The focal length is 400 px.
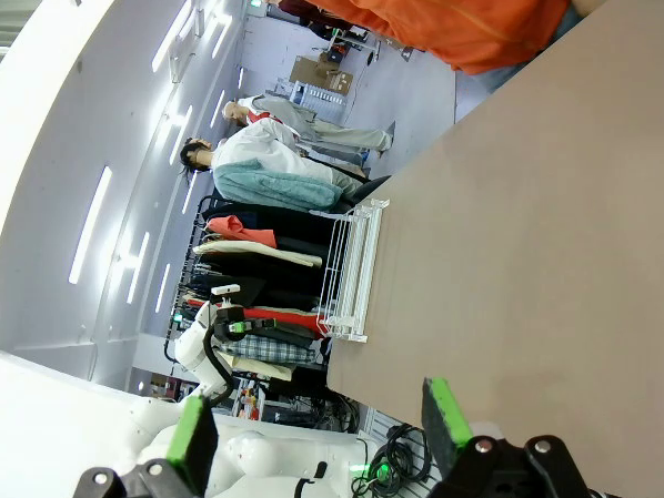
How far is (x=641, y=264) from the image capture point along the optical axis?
0.32 m

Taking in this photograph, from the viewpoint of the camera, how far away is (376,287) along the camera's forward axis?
0.97 m

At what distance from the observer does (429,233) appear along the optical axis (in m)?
0.79

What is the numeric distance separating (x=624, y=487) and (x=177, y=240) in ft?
18.66

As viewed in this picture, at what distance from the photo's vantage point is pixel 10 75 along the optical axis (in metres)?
1.51

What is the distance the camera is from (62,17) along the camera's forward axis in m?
1.75

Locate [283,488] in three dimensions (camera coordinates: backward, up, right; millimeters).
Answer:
(-949, -648, -129)

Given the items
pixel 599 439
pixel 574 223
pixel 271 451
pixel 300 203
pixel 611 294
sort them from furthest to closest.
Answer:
pixel 300 203
pixel 271 451
pixel 574 223
pixel 611 294
pixel 599 439

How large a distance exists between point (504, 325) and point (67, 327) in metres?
3.36

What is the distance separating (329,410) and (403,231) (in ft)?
9.71

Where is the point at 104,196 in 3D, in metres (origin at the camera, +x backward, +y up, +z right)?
(-3.099, 0.462, -1.974)

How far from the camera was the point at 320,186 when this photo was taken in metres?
2.34

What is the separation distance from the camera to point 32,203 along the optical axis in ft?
6.85

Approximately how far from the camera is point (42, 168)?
6.955 ft

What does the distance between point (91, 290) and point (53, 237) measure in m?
0.86

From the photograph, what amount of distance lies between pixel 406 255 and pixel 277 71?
571.1 centimetres

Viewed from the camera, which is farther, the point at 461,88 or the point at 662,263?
the point at 461,88

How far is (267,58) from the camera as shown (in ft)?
18.58

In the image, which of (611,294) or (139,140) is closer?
(611,294)

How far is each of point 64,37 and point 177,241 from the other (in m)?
3.77

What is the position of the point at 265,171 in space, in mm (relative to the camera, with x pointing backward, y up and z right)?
(-2295, 454, -384)

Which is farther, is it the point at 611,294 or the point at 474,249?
the point at 474,249

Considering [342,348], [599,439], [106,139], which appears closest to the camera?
[599,439]
